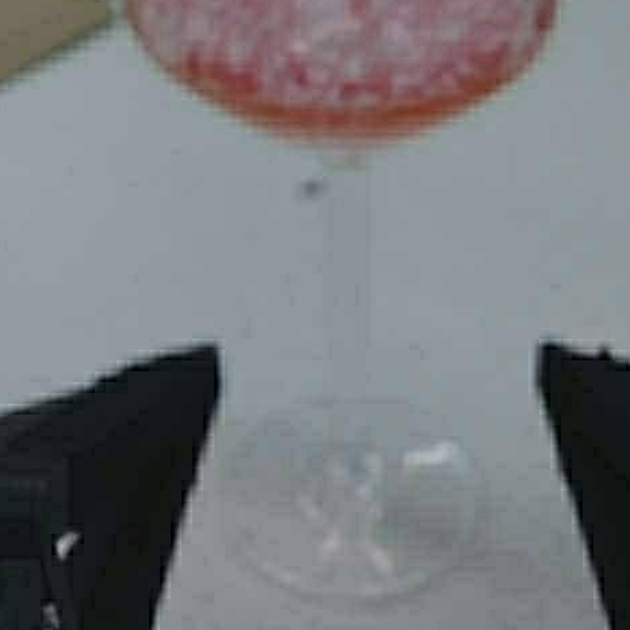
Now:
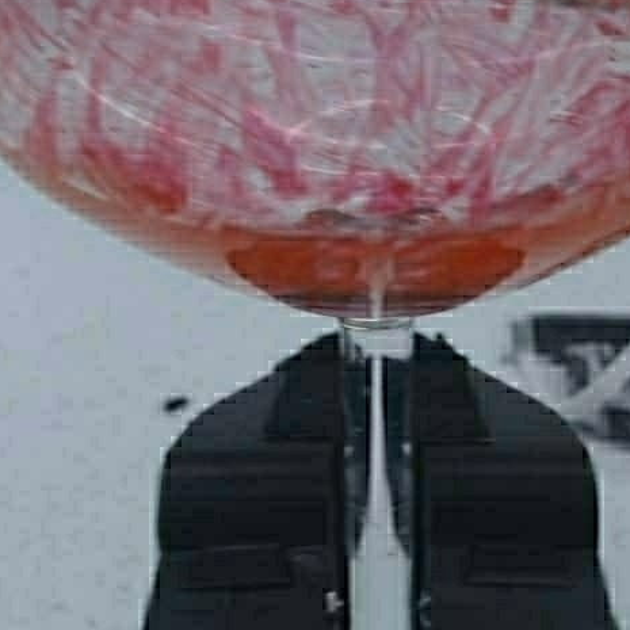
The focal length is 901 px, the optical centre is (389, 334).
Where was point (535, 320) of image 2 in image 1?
hidden
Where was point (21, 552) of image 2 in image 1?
[227, 259]
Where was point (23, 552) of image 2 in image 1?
[229, 259]
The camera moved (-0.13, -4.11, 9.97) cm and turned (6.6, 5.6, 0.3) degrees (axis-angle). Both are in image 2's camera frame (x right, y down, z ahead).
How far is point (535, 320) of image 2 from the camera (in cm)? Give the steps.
Match in image 1: hidden, so can't triangulate
Depth ~ 31.0 cm
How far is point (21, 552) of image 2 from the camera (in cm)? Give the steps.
Match in image 1: (227, 259)
Lens distortion: small
Without the rotation = (227, 259) rotated by (-6.6, -5.6, -0.3) degrees = (135, 364)
Disparity in y = 364 - 552 = -188 px
Pixels from centre = 364 - 334 = 30 px
Depth = (focal length * move down - pixels from centre * move ahead) / disparity = (901 * (-4.11) - 30 * 9.97) / (-188) = (-3703.11 - 299.1) / (-188) = -4002.21 / (-188) = 21.3 cm
